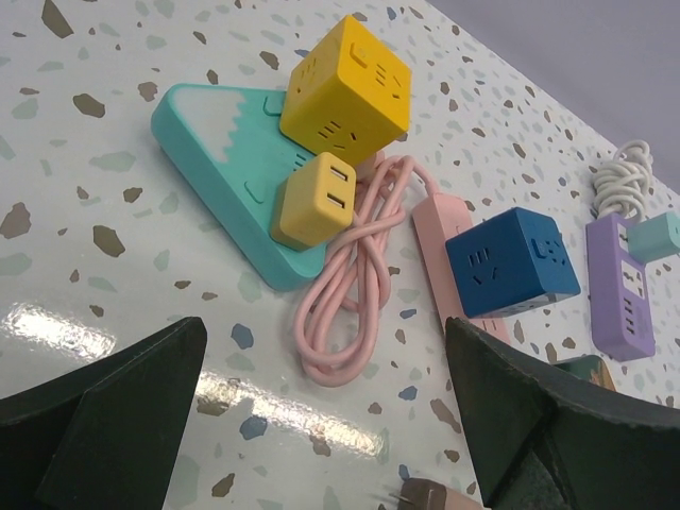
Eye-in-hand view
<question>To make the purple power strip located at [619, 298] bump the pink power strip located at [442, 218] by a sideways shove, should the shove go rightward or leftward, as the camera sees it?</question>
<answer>Leftward</answer>
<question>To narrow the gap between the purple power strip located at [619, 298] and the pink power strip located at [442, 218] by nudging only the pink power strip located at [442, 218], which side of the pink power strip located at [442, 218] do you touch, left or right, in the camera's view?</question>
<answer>Left</answer>
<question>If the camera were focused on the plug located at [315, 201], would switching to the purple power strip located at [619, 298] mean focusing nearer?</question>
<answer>No</answer>
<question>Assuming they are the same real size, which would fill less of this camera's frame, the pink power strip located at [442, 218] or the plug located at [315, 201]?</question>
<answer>The pink power strip</answer>
